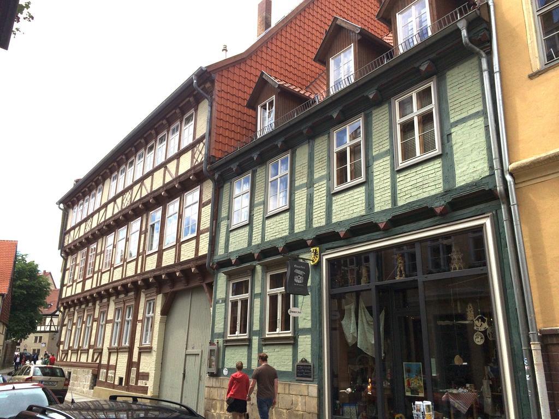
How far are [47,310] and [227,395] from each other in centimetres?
7043

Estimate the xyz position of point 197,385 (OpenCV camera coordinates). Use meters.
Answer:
(-2.49, 5.35, 15.25)

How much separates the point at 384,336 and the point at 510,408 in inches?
114

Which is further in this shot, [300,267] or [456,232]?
[300,267]

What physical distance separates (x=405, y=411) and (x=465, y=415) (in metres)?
1.29

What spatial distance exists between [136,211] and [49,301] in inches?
2485

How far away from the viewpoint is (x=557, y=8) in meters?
8.17

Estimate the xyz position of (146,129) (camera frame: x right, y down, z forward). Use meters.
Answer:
(-5.55, -3.34, 20.95)

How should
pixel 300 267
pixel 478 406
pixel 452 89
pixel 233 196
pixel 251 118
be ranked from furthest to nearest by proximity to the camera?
pixel 251 118 > pixel 233 196 > pixel 300 267 > pixel 452 89 > pixel 478 406

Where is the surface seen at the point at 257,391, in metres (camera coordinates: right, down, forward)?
(-0.45, 3.71, 10.20)

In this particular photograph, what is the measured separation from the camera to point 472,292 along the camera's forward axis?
840 cm

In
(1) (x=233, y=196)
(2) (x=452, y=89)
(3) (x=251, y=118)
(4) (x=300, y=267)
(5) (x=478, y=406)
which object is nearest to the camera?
(5) (x=478, y=406)

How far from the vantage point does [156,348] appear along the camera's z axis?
17359mm

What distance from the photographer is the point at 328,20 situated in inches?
827

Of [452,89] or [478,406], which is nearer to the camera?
[478,406]

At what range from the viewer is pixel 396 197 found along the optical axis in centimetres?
990

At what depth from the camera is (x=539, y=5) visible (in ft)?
27.7

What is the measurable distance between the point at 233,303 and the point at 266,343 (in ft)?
6.84

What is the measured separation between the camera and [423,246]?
9.33 meters

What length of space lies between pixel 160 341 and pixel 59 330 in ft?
46.8

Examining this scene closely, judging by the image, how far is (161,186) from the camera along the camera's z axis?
754 inches

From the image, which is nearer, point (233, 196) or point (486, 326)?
point (486, 326)

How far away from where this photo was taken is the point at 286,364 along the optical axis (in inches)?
453
